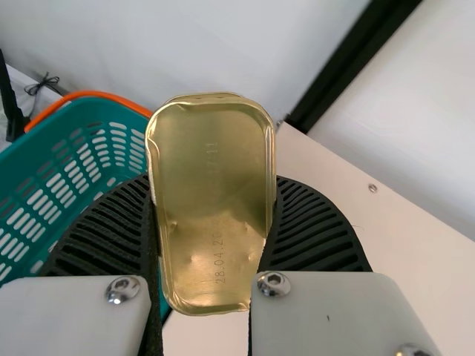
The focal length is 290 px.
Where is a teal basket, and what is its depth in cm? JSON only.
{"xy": [84, 148], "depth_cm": 46.4}
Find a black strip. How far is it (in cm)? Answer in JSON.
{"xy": [383, 16], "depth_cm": 29.8}
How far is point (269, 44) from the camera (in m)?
0.40
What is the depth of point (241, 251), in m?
0.12
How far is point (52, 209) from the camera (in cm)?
45.7
